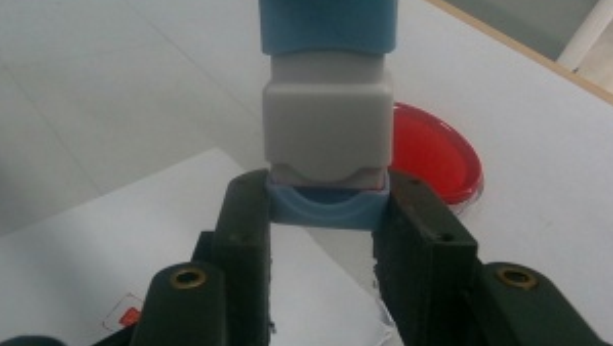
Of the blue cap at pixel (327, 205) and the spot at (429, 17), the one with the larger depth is the spot at (429, 17).
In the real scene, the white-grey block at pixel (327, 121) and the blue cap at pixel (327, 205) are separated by 1.8 cm, point to point.
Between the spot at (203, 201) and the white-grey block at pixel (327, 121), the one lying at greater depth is the spot at (203, 201).
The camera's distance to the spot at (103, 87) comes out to 21.5 cm.
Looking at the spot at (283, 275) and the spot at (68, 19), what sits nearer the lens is the spot at (283, 275).
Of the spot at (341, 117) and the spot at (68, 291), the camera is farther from the spot at (68, 291).
